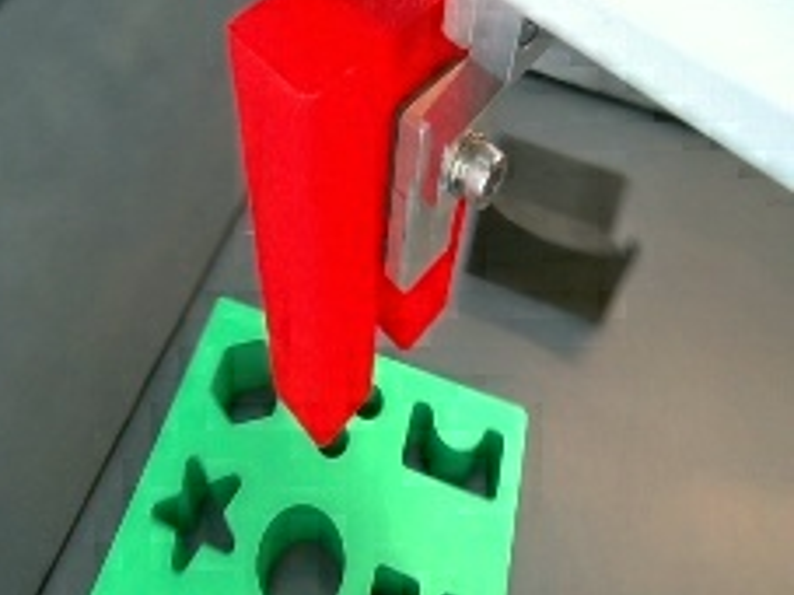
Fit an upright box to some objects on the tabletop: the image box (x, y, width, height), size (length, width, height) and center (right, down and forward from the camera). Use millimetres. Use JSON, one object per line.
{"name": "dark gray notched block", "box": [469, 136, 168, 186], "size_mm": [114, 110, 62], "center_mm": [133, -48, 490]}

